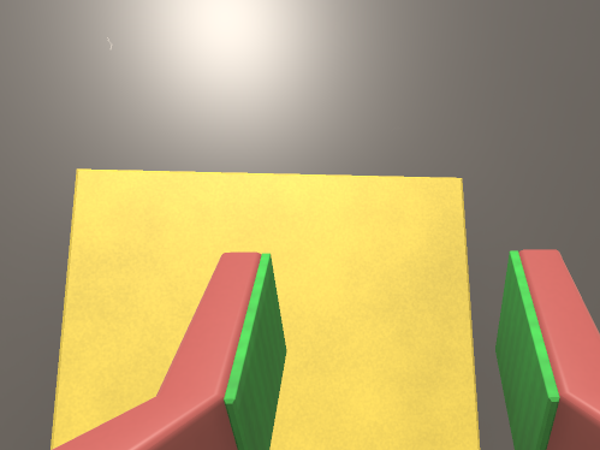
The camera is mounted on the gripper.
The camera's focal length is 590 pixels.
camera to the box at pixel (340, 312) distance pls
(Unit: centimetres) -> 16.2cm
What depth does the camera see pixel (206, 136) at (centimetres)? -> 23.3cm
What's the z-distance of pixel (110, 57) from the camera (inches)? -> 9.4in
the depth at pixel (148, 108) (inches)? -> 9.2in
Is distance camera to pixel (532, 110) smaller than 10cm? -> no
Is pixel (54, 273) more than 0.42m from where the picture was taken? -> no
